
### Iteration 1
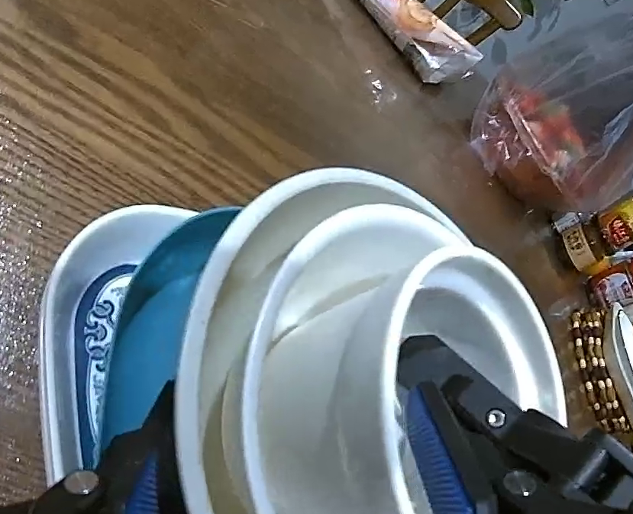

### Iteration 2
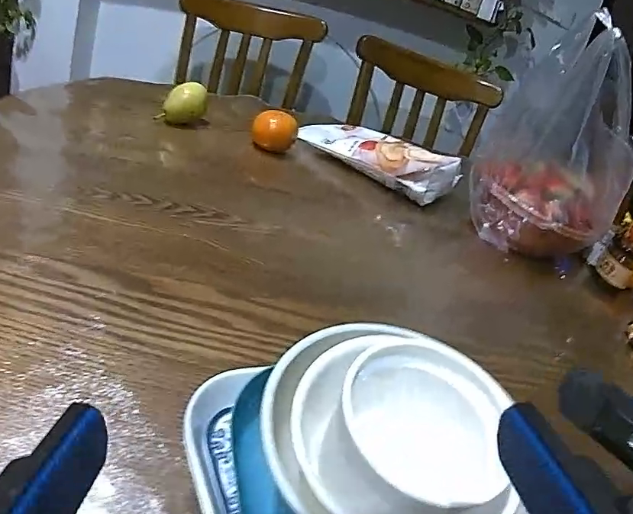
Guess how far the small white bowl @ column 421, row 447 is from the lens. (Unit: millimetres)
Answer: 182
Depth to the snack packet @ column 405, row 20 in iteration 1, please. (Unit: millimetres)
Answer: 440
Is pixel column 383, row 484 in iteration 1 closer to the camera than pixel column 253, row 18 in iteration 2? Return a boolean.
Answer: true
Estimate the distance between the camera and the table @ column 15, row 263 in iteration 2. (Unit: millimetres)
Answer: 300
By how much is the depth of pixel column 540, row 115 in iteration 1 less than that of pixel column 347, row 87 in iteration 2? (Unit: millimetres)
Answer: 1107
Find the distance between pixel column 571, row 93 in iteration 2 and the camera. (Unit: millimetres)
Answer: 456
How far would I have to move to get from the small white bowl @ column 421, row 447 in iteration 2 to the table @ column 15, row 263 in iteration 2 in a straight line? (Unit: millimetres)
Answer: 305
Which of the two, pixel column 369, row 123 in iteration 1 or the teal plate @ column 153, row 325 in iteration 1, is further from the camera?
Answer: pixel column 369, row 123 in iteration 1
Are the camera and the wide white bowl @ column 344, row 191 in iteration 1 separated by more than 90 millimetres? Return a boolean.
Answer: true
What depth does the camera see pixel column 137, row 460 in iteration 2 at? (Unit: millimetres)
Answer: 214
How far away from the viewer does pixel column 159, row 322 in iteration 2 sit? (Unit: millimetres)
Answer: 302
